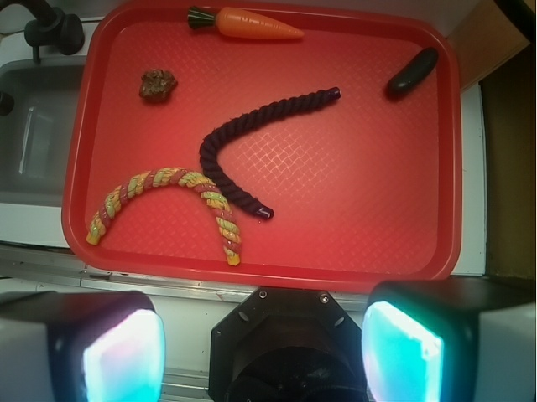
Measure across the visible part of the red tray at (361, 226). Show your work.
True span ≈ 41.1 cm
Opposite edges: (74, 128), (461, 162)
Span in pixels = sqrt((461 - 74)^2 + (162 - 128)^2) = 388 px
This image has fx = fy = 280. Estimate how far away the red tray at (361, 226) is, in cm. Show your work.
Depth = focal length * true span / span in pixels = 280 * 41.1 / 388 = 29.7 cm
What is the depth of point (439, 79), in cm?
28.9
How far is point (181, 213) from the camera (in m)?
0.287
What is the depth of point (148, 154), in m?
0.296
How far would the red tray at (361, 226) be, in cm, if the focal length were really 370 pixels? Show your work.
Depth = focal length * true span / span in pixels = 370 * 41.1 / 388 = 39.2 cm
